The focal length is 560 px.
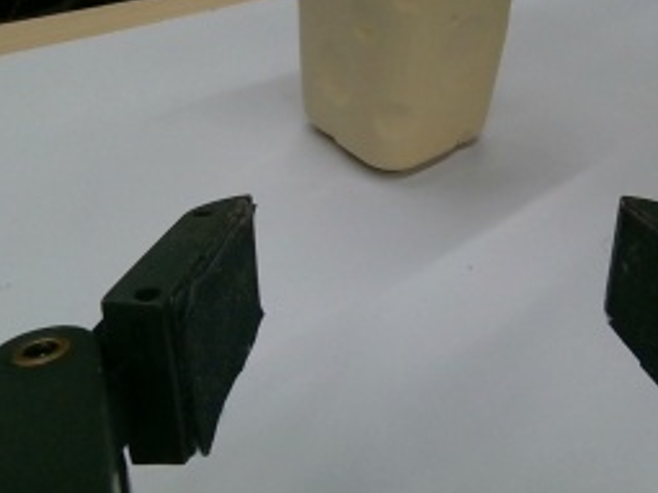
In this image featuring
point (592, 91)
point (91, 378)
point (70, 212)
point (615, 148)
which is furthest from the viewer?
point (592, 91)

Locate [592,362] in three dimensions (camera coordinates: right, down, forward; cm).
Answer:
(9.9, 4.4, 20.1)

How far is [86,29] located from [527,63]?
335mm

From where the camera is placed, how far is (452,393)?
19.4 cm

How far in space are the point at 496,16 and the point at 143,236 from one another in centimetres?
18.6

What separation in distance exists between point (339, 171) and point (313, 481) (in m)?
0.16

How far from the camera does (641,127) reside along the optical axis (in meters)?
0.32

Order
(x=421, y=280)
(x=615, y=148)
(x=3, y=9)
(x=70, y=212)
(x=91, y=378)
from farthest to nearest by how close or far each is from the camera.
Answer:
1. (x=3, y=9)
2. (x=615, y=148)
3. (x=70, y=212)
4. (x=421, y=280)
5. (x=91, y=378)

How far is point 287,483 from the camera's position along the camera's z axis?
17.4 cm

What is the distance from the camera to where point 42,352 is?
77 mm

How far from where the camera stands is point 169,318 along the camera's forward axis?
7.3cm

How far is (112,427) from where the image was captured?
64 millimetres

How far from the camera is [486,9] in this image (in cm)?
23.9

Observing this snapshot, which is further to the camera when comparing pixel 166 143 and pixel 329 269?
pixel 166 143

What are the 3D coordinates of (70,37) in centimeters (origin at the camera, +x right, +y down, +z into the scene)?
(-19.1, -15.7, 43.9)

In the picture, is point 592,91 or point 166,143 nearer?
point 166,143

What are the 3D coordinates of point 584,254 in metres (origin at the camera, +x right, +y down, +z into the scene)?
(0.116, 0.004, 0.243)

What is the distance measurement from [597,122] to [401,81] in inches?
6.12

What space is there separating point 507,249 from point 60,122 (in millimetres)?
245

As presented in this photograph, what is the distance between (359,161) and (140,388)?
0.23 metres

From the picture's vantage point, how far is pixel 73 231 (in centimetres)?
25.7

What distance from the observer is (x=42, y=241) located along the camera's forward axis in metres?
0.25

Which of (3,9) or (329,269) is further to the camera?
(3,9)
